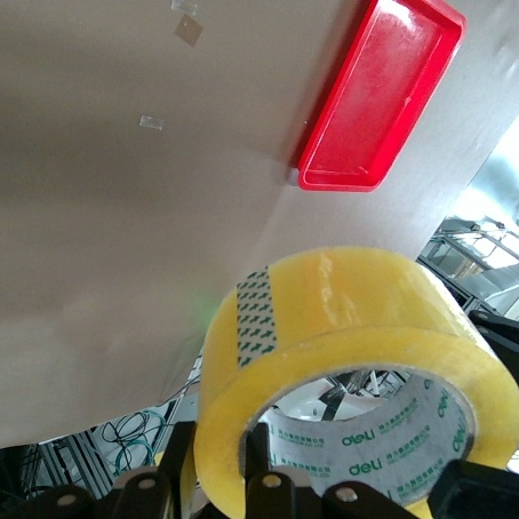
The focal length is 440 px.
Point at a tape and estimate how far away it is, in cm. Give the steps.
Position in the image: (333, 311)
Edge pixels: (202, 385), (514, 381)
Size in the image = sqrt((514 - 202)^2 + (385 - 381)^2) = 312 px
Real size: about 9.5 cm
Distance from the camera = focal length * real size / size in the image = 440 * 9.5 / 312 = 13.4 cm
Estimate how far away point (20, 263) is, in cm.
55.8
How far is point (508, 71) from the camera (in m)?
1.03
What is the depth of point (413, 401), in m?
0.18
